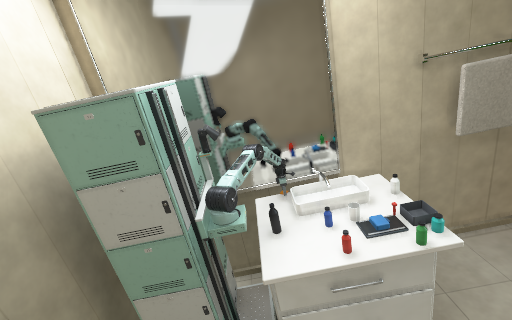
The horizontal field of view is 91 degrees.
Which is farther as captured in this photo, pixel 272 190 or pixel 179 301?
pixel 272 190

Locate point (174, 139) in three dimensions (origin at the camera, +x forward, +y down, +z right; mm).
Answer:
(1159, -94, -373)

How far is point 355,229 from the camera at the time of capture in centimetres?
138.1

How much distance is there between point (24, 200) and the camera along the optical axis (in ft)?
3.514

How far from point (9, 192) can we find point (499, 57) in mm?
2721

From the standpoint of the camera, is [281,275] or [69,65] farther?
[69,65]

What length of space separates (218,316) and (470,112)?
203.8 centimetres

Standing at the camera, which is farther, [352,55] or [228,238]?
[228,238]

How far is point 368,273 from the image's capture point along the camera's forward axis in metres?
1.328

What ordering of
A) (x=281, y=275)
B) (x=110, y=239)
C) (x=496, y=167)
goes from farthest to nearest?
(x=496, y=167), (x=281, y=275), (x=110, y=239)

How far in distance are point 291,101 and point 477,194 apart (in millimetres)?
1782

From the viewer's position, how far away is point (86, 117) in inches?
35.23

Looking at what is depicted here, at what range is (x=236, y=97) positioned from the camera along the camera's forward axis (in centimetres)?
170.3

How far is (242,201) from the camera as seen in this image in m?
2.021

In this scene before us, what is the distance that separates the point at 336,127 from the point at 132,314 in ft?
6.053

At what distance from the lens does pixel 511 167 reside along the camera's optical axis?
6.663ft

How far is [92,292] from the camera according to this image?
1336 mm

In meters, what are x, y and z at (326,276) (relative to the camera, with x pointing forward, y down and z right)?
(1.321, 0.608, 0.368)

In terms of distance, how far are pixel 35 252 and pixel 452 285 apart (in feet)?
8.134

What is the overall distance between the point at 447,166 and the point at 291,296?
1.621 metres

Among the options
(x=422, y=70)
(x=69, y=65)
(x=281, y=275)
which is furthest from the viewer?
(x=422, y=70)

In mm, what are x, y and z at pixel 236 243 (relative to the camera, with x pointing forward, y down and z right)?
(2162, 714, -167)

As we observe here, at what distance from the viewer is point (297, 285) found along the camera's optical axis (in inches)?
52.48
